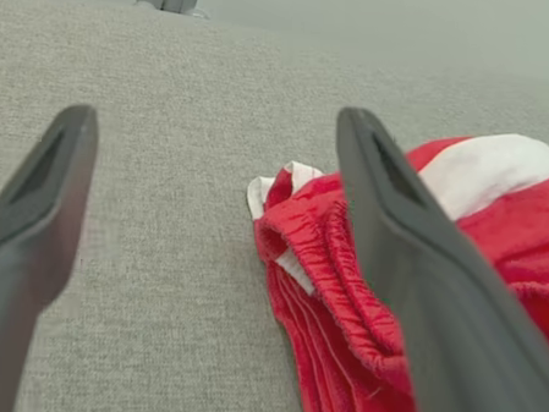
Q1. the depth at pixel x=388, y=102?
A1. 40.4 cm.

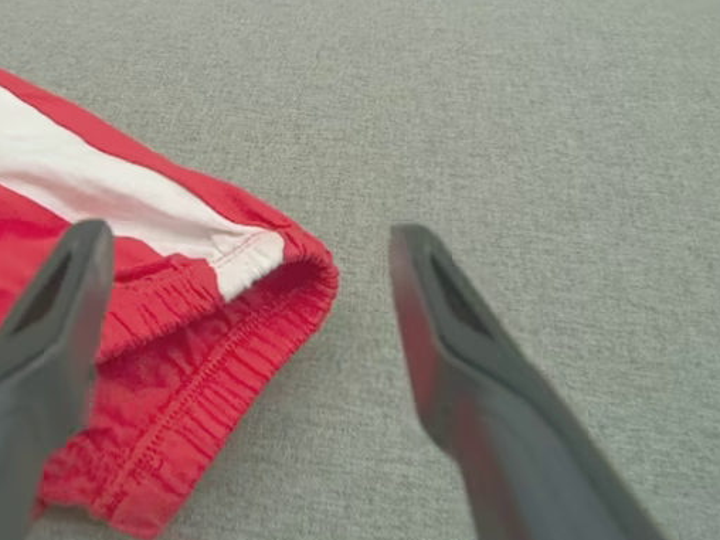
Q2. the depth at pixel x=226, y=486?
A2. 19.3 cm.

